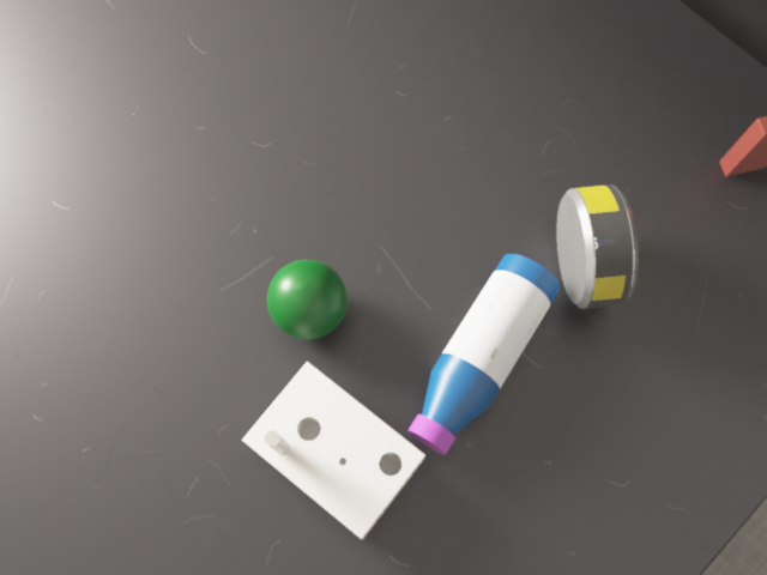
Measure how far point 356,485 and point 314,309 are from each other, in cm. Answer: 12.0 cm
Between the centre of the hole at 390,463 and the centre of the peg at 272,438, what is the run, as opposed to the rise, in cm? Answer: 7.2 cm
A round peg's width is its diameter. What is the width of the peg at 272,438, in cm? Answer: 0.9 cm
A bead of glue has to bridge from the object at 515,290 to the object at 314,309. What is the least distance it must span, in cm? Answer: 7.3 cm
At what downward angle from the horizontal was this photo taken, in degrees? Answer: 73°
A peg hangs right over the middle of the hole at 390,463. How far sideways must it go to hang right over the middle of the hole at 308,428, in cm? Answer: 5.9 cm
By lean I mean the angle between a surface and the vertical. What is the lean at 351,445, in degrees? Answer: 90°
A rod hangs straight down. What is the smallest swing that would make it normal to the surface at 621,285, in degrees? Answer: 59°
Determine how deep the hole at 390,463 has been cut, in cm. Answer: 1.9 cm
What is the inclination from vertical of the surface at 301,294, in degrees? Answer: 81°
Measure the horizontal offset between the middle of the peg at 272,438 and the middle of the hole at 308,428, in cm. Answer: 2.1 cm
